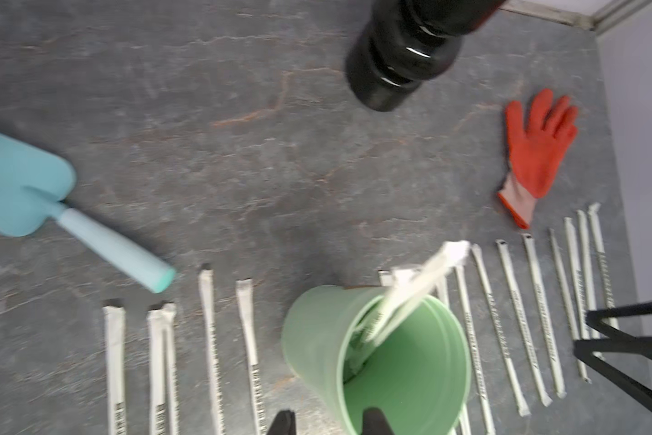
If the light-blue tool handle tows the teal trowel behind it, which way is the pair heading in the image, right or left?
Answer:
Right.
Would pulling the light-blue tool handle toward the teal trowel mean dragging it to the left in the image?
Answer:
Yes.
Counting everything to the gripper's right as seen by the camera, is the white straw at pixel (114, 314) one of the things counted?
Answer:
No.
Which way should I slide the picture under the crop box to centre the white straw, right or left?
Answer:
Right.
